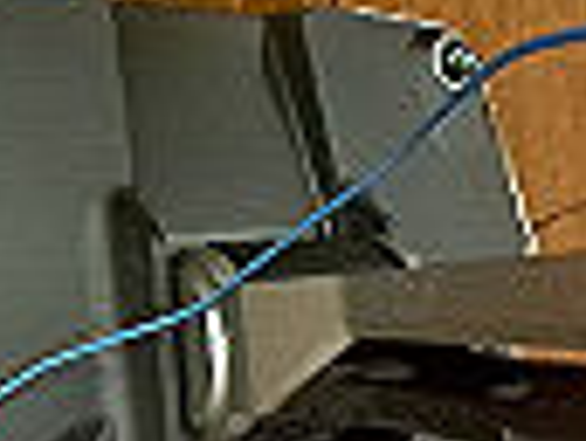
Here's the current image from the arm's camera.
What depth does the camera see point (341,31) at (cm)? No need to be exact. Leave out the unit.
63
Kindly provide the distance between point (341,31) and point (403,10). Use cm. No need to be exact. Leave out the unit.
49
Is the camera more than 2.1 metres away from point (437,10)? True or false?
False
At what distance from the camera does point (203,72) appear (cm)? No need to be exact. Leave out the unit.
57
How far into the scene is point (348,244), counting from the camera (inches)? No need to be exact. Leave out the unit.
17
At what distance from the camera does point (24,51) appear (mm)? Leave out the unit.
435
